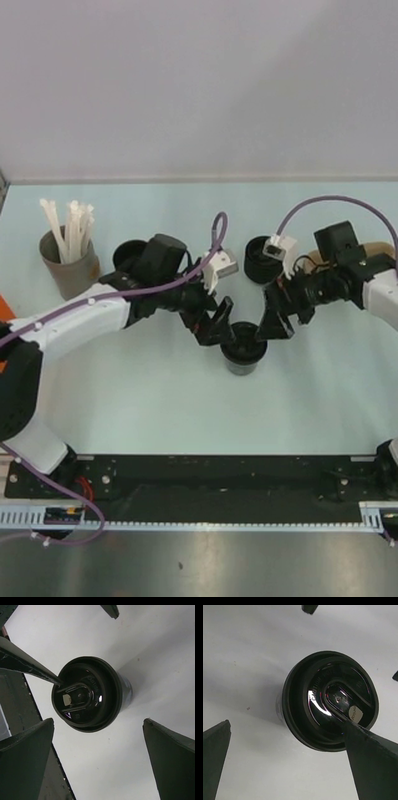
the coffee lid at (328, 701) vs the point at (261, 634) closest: coffee lid at (328, 701)
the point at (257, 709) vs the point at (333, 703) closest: point at (333, 703)
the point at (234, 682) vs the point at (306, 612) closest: point at (306, 612)
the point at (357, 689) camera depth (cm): 17
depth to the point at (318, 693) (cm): 16
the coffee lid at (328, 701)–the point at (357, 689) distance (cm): 3
